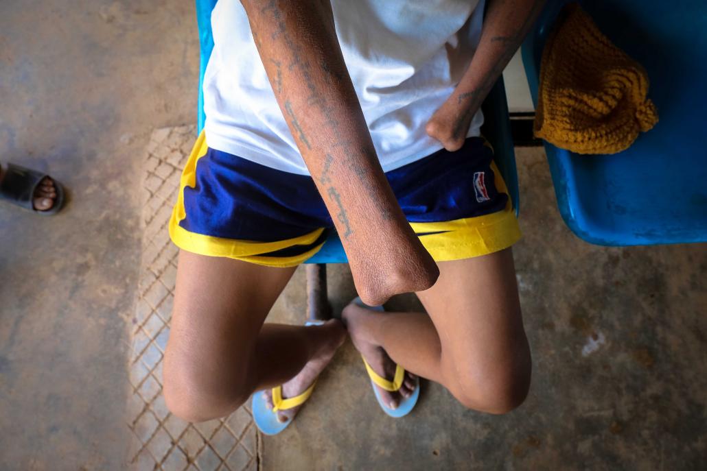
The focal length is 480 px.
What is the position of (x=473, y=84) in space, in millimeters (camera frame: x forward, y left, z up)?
(712, -179, 226)

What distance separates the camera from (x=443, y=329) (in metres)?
0.85

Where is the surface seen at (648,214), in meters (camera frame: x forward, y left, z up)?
(0.81, -0.50, 0.04)

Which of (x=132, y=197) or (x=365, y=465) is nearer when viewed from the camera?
(x=365, y=465)

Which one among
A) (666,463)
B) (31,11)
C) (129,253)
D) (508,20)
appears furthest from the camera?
(31,11)

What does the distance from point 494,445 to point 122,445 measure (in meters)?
0.98

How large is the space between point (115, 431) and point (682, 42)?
5.16 ft

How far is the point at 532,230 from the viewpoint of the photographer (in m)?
1.39

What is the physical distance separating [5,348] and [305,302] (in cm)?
87

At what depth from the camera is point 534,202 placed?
141 centimetres

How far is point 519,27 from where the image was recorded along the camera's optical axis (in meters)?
0.70

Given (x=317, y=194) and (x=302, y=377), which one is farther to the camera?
(x=302, y=377)

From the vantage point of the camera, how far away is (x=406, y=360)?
3.50 feet

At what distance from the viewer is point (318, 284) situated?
4.28 ft

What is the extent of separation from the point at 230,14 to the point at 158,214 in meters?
0.88

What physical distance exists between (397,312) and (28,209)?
117 cm

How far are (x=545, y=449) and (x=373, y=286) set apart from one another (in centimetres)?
104

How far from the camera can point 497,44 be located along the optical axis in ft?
2.28

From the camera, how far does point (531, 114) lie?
1206mm

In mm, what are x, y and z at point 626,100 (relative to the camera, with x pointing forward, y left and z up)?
(803, -460, 228)

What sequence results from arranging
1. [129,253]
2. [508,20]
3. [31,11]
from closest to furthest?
[508,20] → [129,253] → [31,11]

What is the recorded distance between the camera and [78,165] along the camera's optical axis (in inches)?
60.0

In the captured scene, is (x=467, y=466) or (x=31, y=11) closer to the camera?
(x=467, y=466)
